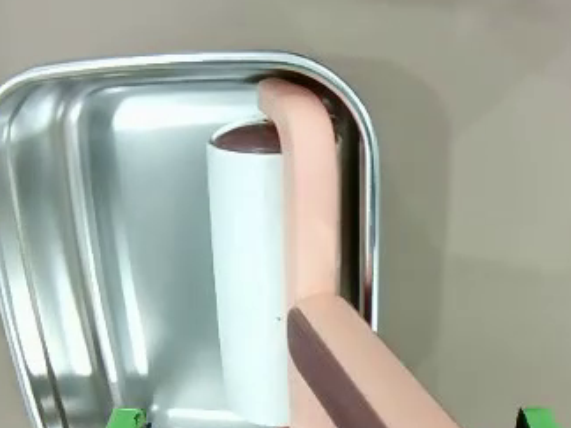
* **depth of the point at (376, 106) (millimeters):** 227
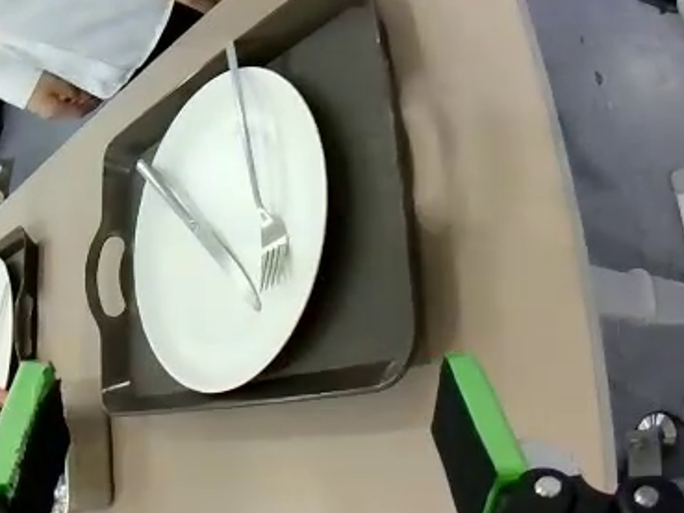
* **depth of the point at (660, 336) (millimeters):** 1025
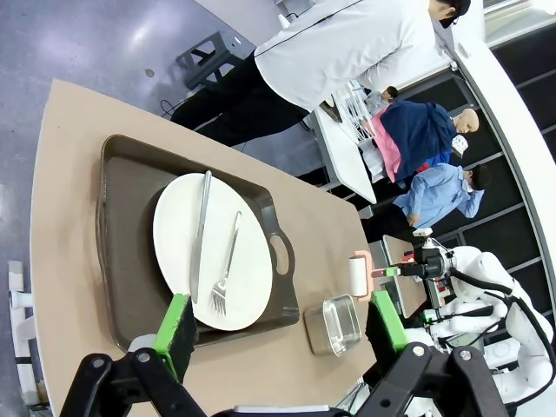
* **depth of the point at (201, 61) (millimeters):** 1990
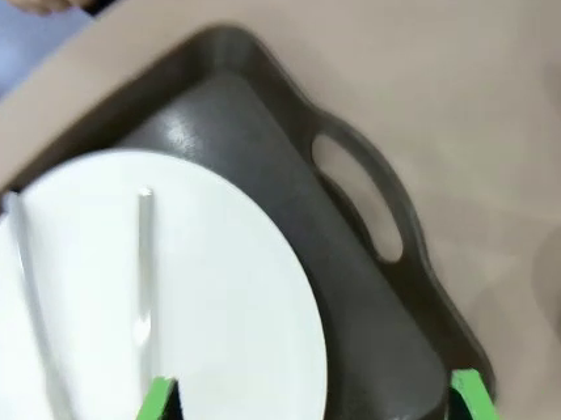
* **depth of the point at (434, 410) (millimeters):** 244
